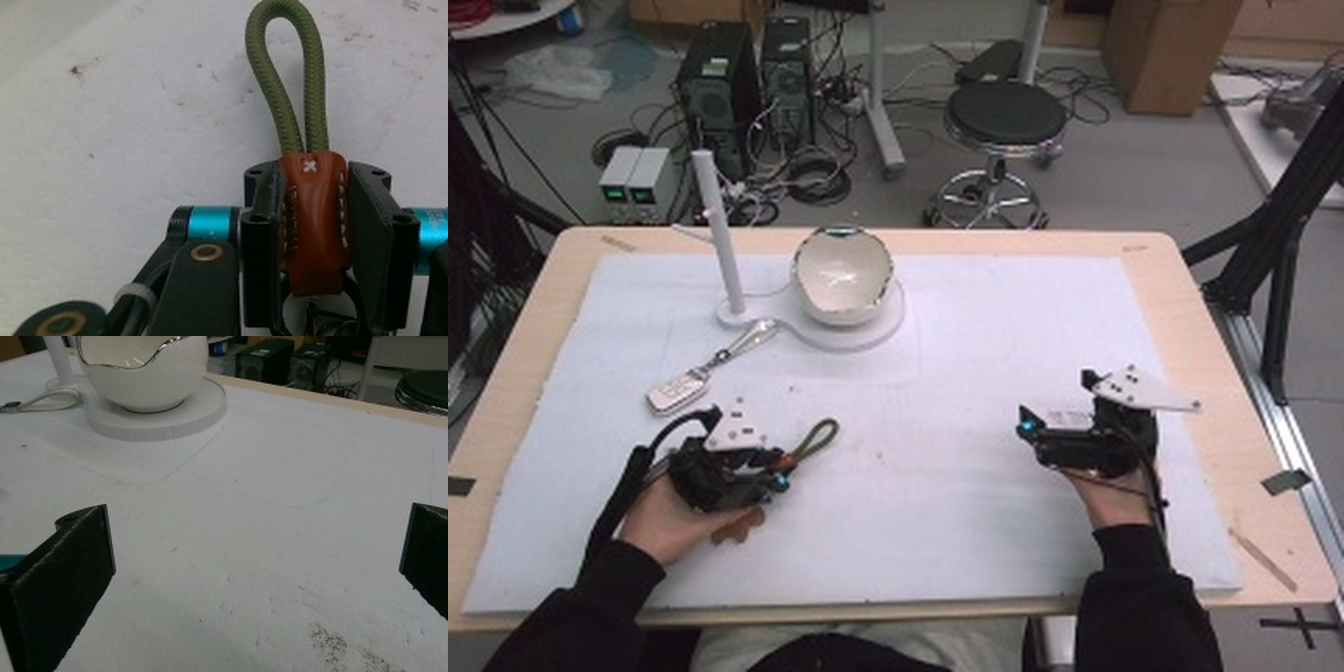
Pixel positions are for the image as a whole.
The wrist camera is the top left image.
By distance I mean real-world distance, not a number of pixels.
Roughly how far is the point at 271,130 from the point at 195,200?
0.037 m

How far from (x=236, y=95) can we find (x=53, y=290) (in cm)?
9.1

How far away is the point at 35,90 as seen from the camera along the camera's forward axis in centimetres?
16.5

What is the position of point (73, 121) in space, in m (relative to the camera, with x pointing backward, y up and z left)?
(-0.154, 0.018, 0.057)

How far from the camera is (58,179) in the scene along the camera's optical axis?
143 mm

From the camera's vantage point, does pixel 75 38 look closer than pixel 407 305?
No

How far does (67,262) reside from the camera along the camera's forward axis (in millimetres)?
127

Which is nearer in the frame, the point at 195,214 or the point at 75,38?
the point at 195,214

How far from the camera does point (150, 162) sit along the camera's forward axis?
0.457 feet

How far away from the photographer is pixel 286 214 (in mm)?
91

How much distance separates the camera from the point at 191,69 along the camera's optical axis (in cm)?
15.7

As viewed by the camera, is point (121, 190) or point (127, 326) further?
point (121, 190)

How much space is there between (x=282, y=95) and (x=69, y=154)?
8.5cm

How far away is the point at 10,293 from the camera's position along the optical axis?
12.6cm

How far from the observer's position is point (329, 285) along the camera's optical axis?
0.084 meters

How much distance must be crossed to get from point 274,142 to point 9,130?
10.3 cm

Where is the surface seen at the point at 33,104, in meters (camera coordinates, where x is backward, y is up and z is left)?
(-0.162, 0.025, 0.075)

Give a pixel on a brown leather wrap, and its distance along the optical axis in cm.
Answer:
[309, 216], 8.8 cm
